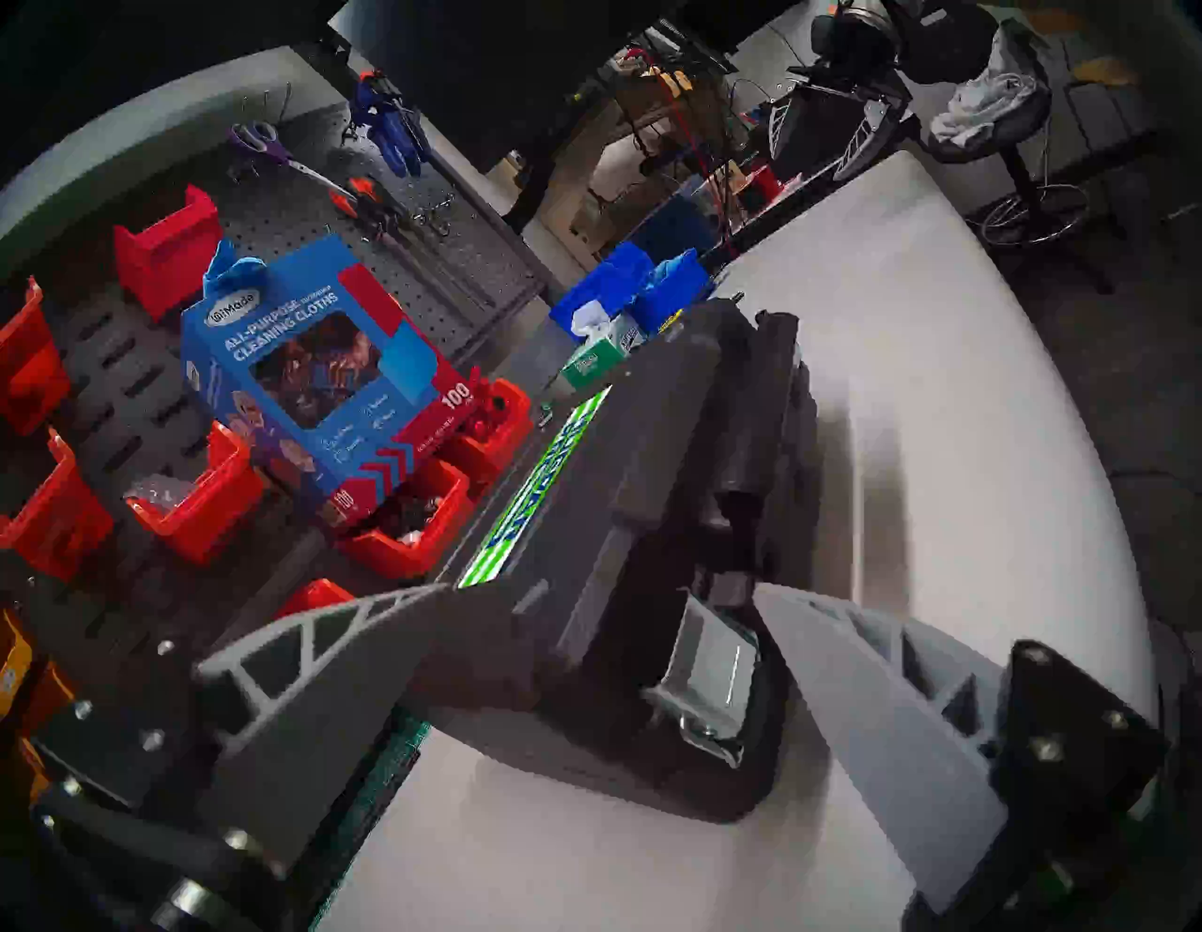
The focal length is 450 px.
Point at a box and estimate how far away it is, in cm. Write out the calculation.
Position in the image: (311, 361)
Endpoints: (238, 288), (412, 473)
Size in the image = sqrt((412 - 238)**2 + (473 - 288)**2) = 254 px
Physical size ~ 23.1 cm
Distance = focal length * physical size / size in the image = 450 * 23.1 / 254 = 40.9 cm
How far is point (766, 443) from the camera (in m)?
0.15
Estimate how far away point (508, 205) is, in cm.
102.0
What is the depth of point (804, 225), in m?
0.66
